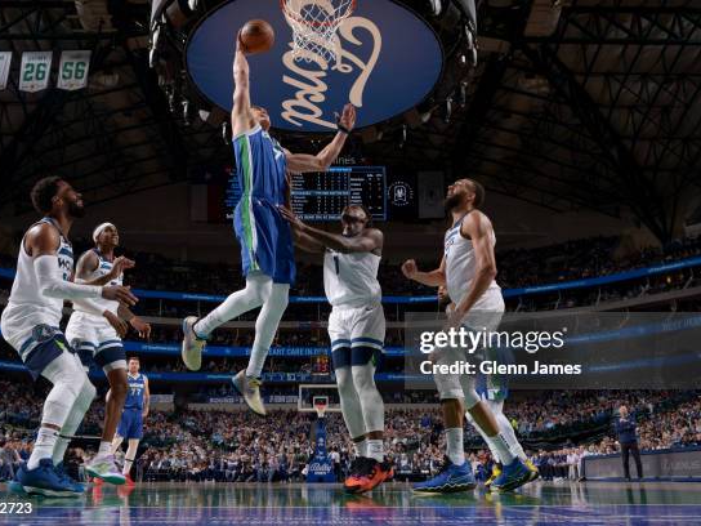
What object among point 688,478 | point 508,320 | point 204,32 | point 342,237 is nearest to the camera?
point 342,237

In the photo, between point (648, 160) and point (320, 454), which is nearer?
point (320, 454)

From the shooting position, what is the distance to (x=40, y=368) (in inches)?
186

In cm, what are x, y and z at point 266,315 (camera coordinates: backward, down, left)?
(-483, 36, 59)

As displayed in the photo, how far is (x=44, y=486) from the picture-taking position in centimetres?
458

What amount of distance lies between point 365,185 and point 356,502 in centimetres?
2027

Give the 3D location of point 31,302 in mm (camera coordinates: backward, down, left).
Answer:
(-4811, 274, 2225)

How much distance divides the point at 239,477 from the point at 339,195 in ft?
31.3

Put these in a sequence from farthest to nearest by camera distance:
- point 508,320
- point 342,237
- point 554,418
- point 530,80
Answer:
point 508,320 → point 554,418 → point 530,80 → point 342,237

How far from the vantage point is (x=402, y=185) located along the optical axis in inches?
1057

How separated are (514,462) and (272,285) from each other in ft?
7.71

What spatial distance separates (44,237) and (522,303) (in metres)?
35.8

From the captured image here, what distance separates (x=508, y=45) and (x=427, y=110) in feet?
51.1

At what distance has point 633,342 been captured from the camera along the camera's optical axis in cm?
3254

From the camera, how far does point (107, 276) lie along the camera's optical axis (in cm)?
570

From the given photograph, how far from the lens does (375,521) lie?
311 centimetres

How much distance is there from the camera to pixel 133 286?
35740 millimetres

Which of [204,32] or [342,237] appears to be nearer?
[342,237]

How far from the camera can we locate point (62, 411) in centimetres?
471

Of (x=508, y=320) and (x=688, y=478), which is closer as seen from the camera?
(x=688, y=478)

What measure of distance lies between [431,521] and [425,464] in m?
19.7

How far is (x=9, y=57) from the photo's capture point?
17.1m

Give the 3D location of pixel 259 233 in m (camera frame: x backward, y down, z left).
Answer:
(-4.66, -0.19, 0.61)
